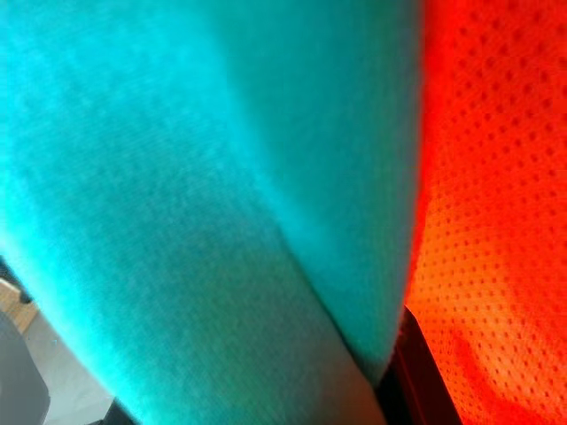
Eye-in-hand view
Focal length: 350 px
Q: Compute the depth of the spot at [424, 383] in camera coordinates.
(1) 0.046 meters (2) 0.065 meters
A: 2
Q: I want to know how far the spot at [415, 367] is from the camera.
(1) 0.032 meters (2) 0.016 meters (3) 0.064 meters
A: 3
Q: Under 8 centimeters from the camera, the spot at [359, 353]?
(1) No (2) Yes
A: 2
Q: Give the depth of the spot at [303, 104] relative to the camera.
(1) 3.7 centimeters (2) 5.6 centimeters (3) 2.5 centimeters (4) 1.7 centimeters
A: 2
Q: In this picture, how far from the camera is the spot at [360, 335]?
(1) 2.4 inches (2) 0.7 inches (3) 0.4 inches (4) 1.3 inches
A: 1
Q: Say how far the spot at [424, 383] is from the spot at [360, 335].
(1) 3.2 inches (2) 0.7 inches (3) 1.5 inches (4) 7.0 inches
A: 2
